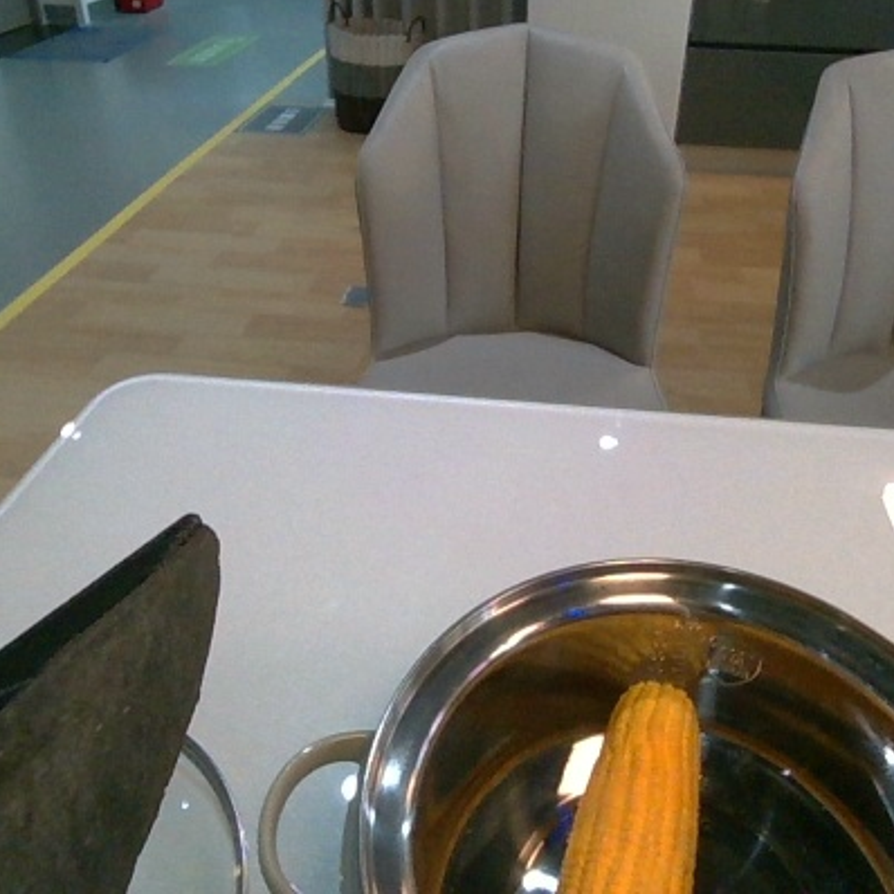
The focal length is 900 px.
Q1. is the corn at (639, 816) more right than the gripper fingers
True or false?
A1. True

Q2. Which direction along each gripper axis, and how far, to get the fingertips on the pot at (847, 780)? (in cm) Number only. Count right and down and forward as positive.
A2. 14.2, 27.7, 16.6

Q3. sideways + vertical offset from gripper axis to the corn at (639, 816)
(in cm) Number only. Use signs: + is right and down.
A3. 4.3, 23.8

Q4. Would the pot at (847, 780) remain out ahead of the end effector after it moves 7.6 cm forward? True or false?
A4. True

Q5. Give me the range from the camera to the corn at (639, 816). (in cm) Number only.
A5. 32.9

